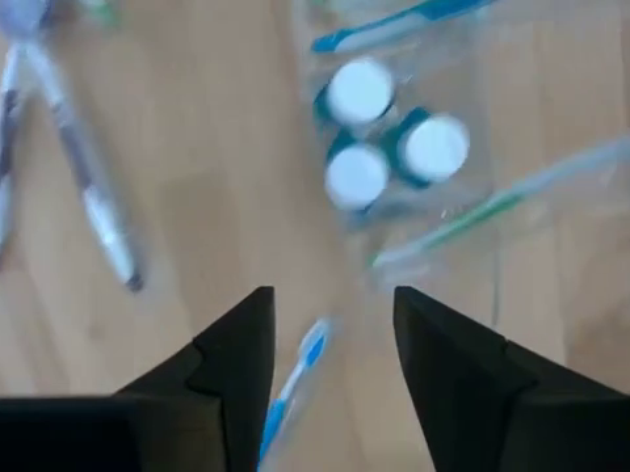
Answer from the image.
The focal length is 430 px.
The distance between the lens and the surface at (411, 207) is 261 mm.
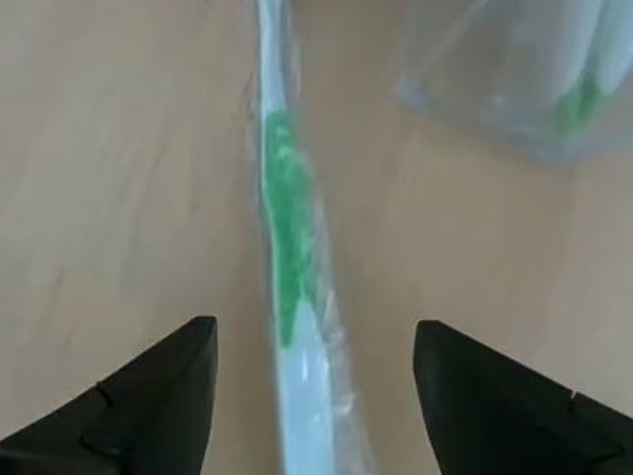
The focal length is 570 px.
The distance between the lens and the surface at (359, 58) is 161 mm.
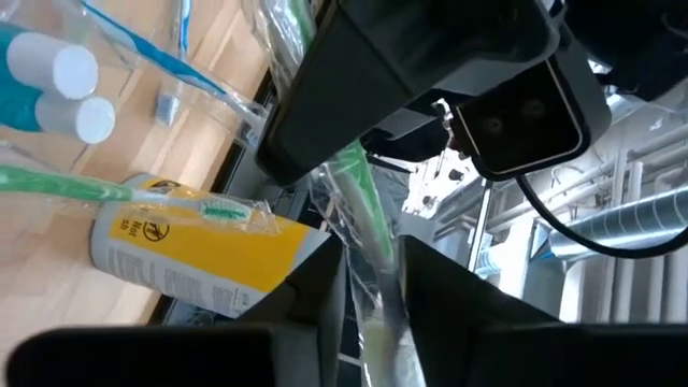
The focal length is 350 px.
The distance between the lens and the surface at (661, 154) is 2609 mm.
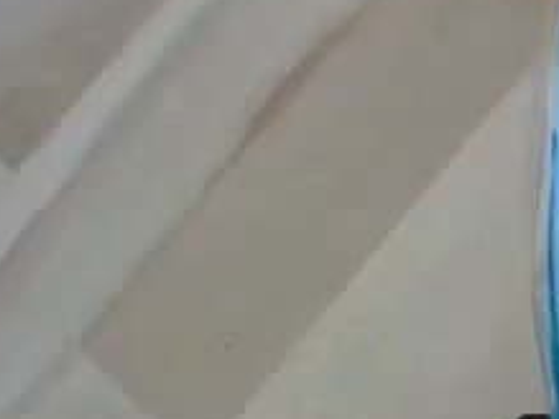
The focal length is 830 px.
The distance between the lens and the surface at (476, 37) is 233 mm.
